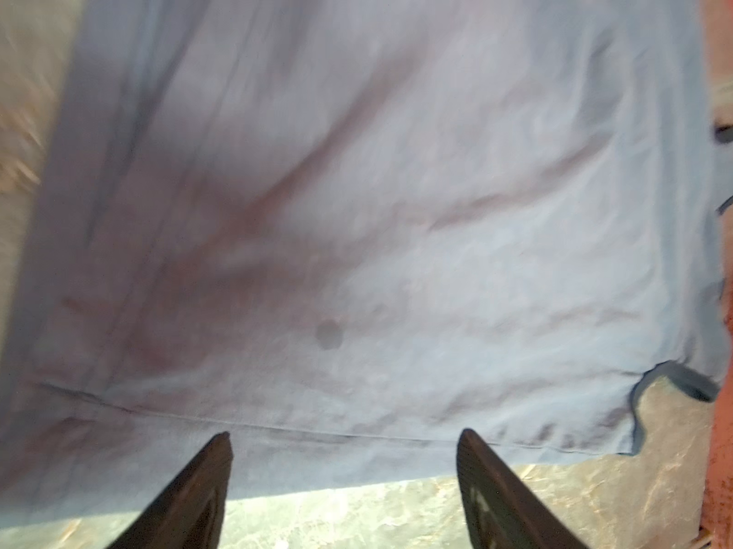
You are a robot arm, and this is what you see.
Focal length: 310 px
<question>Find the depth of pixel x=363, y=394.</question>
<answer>171 millimetres</answer>
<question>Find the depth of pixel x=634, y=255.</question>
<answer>336 millimetres</answer>
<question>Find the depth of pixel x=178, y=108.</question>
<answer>117 millimetres</answer>
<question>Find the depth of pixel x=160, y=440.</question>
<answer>121 millimetres</answer>
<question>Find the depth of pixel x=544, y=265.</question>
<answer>249 millimetres</answer>
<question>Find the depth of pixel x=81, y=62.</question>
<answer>101 millimetres</answer>
